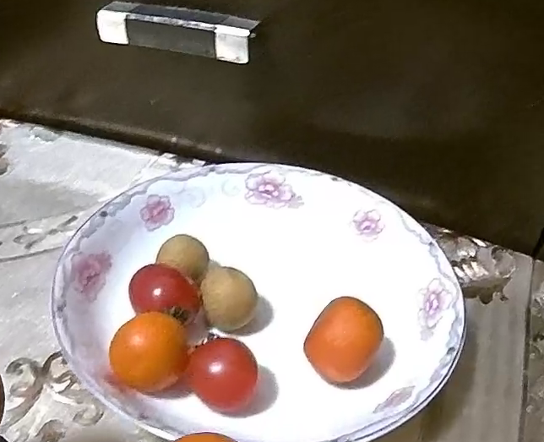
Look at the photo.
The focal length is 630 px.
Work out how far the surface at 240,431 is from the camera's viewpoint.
23.2 centimetres.
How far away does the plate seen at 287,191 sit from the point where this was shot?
33.5 centimetres.
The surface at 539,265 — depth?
33.2 centimetres.
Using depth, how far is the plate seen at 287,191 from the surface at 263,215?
1.8 centimetres.
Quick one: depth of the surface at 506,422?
25.5 centimetres.
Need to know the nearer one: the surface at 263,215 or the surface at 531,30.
The surface at 531,30.
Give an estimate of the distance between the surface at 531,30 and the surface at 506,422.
18.4 centimetres.
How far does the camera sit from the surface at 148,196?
31.5 centimetres.
